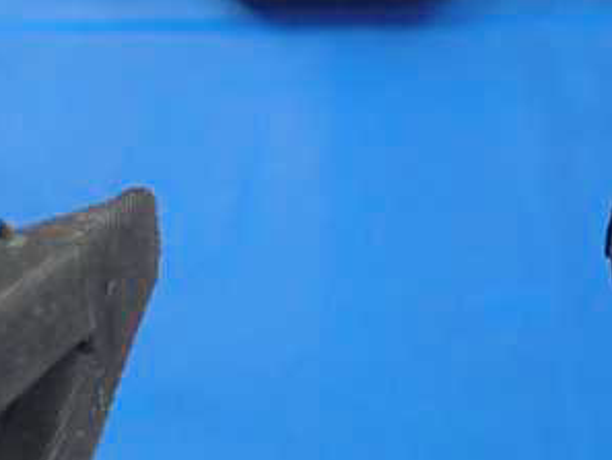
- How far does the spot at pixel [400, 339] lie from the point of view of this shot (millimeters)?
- Close to 492mm.
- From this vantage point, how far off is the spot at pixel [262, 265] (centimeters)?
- Looks like 51.8cm.
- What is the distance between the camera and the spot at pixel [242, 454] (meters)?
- Estimated at 0.460m.
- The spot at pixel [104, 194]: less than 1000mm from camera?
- Yes.
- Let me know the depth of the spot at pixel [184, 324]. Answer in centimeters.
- It's 49.9cm away.
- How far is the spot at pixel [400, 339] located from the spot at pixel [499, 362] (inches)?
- Estimated: 1.5in.
